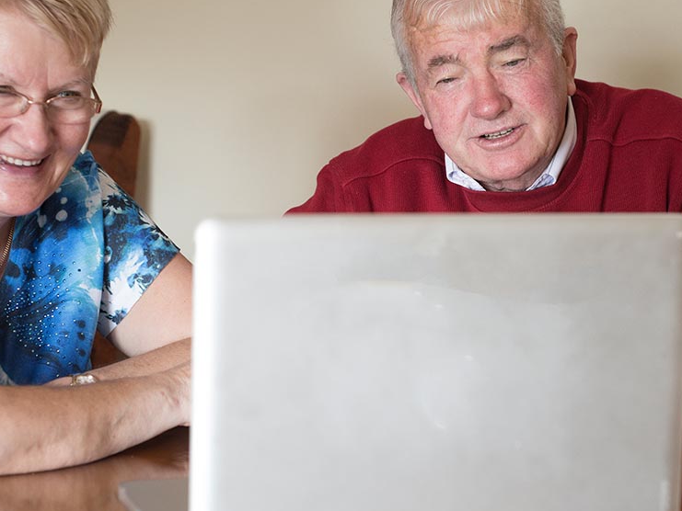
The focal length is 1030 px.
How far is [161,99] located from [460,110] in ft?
5.22

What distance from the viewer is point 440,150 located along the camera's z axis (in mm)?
1934

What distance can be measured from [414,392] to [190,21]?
2.56 meters

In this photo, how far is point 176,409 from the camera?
1170mm

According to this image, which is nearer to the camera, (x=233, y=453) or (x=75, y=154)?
(x=233, y=453)

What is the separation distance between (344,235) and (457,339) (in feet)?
0.36

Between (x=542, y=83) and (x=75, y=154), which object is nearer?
(x=75, y=154)

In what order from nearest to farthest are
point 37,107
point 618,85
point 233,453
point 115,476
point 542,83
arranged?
point 233,453 < point 115,476 < point 37,107 < point 542,83 < point 618,85

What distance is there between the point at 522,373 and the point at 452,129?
1075 millimetres

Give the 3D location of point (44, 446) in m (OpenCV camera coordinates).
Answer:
(-0.30, 0.19, 1.04)

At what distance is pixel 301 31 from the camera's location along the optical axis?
118 inches

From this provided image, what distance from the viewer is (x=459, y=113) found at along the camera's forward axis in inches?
68.7

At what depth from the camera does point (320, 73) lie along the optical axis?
298 centimetres

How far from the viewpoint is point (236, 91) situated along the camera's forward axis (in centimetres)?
307

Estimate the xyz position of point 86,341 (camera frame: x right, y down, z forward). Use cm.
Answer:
(-38, 13, 155)

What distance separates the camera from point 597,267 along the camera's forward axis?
740 millimetres

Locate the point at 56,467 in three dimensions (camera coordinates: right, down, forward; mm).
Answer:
(-291, 217, 1053)

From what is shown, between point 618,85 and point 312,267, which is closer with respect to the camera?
point 312,267

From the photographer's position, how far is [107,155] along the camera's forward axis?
9.91ft

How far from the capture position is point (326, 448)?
69 centimetres

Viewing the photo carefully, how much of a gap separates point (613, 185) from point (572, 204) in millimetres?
77

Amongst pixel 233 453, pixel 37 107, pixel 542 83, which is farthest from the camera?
pixel 542 83

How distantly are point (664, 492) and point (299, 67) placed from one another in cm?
236
